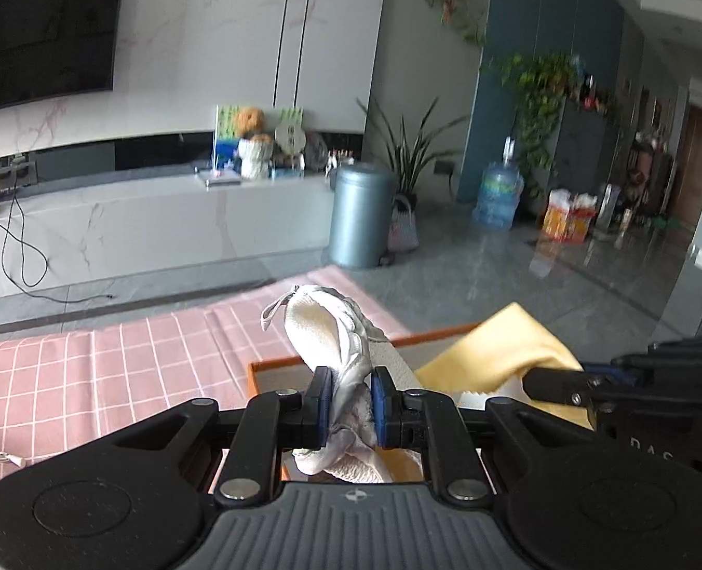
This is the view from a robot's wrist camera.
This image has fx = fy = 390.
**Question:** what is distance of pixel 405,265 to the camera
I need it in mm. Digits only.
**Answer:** 1671

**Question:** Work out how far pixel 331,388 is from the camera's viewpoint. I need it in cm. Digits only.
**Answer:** 13.1

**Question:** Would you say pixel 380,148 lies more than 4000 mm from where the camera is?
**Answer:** nope

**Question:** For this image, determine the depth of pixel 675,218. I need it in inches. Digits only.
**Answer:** 163.8

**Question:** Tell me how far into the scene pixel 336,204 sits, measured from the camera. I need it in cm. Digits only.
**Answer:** 152.1

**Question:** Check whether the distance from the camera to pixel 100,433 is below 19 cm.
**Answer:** nope

